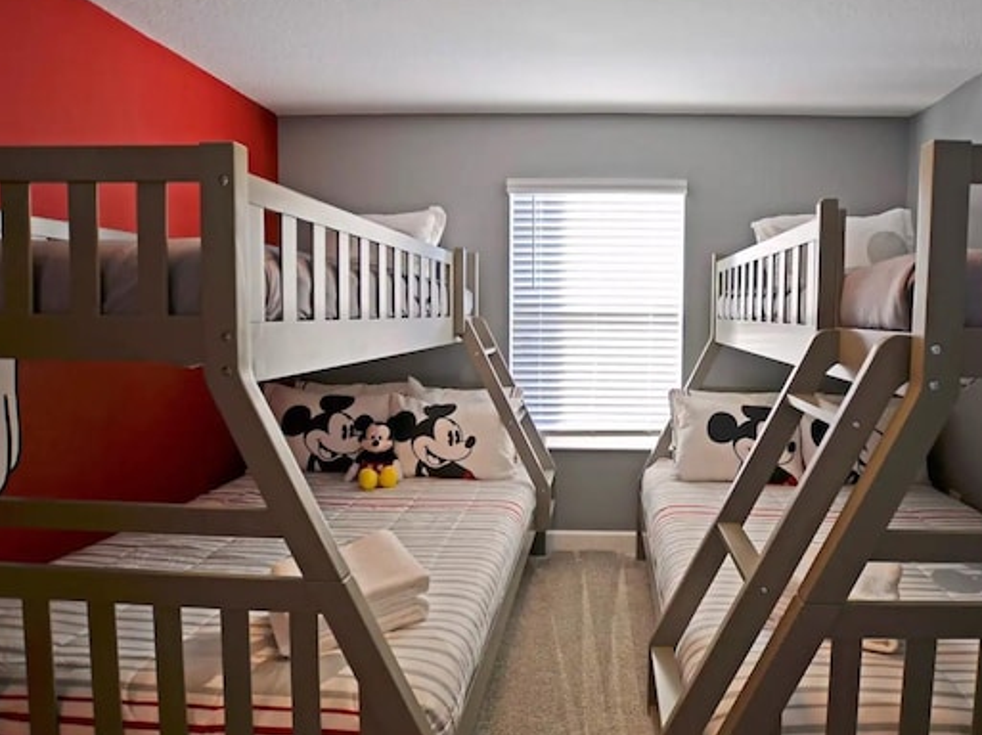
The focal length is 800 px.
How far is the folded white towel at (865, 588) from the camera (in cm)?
197.4
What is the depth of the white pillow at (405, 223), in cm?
359.8
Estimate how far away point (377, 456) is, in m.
3.48
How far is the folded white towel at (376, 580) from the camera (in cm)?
189.5
